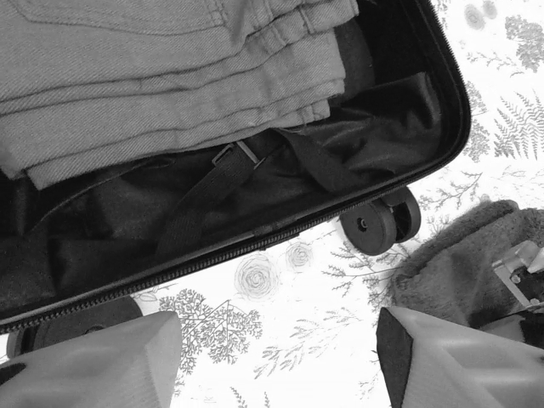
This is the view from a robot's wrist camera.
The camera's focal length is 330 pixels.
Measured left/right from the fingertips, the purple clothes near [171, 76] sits 0.067 m to the left.
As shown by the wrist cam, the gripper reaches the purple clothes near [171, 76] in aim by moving up.
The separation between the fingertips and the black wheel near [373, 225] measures 0.189 m.
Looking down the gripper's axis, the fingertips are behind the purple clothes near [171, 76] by 0.149 m.
